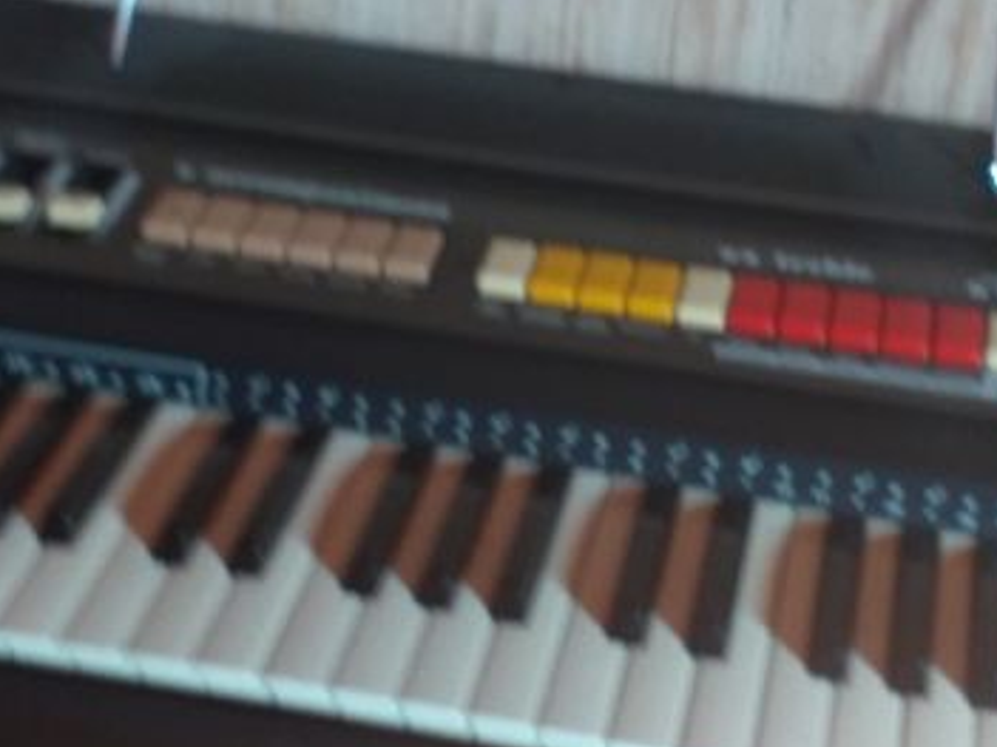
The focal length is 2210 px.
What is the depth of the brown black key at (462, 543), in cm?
80.2
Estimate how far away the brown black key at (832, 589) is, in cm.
77.9
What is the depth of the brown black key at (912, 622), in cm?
78.5
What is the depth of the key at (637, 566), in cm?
79.7
